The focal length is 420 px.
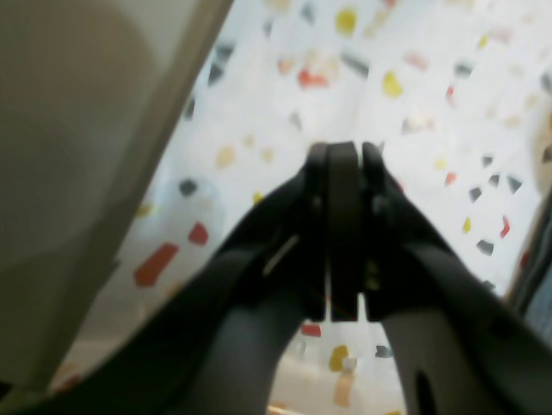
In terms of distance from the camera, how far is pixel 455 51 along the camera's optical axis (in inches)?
7.99

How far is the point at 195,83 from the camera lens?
7.11 inches

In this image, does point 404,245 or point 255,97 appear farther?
point 255,97

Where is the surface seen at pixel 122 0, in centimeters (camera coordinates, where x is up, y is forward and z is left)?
(8.9, 18.8, 6.5)

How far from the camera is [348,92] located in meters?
0.198

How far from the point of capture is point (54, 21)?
186mm

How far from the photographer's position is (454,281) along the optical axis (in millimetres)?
71

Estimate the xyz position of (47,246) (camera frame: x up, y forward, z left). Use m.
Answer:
(-0.016, 0.192, 0.094)

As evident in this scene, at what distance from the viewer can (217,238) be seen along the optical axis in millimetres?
193

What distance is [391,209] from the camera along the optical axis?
0.093 meters

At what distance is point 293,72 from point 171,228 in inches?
3.48

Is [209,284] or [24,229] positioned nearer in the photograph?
[209,284]

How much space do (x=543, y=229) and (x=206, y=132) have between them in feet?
0.604

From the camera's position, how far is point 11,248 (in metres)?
0.191

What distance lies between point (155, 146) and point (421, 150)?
0.127 meters

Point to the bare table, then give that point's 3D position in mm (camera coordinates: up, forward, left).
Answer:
[455,28], at (93, 202, -93)

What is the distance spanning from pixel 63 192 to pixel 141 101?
5.0 cm

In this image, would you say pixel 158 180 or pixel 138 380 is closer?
pixel 138 380
